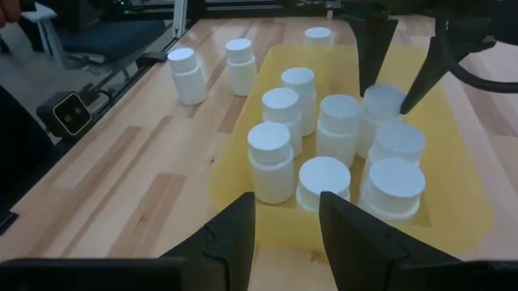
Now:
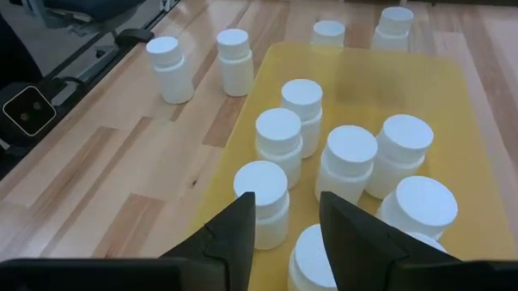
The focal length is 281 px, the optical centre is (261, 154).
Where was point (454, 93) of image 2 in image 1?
hidden
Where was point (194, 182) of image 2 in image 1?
[212, 160]
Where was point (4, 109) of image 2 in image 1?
[54, 111]
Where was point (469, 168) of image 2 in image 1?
[440, 121]
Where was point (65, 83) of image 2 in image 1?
[98, 94]
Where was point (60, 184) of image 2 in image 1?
[98, 171]
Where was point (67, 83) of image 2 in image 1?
[99, 94]
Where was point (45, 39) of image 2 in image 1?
[63, 81]
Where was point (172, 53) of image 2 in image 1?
[189, 60]
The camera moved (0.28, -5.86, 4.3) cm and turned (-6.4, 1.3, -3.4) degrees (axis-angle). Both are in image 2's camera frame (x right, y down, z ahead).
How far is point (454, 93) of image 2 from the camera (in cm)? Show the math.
Same point in image 1: hidden, so can't triangulate
Estimated depth ~ 25.2 cm
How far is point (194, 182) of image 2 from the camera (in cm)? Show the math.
Same point in image 1: (212, 160)
Lens distortion: small
Without the rotation = (212, 160) rotated by (6.4, -1.3, 3.4) degrees = (206, 125)
Parallax in y = 125 - 182 = -57 px
Pixels from centre = 125 - 154 = -29 px
Depth = (focal length * move down - pixels from centre * move ahead) / parallax = (281 * (-5.86) - (-29) * 4.3) / (-57) = (-1646.66 - (-124.7)) / (-57) = -1521.96 / (-57) = 26.7 cm
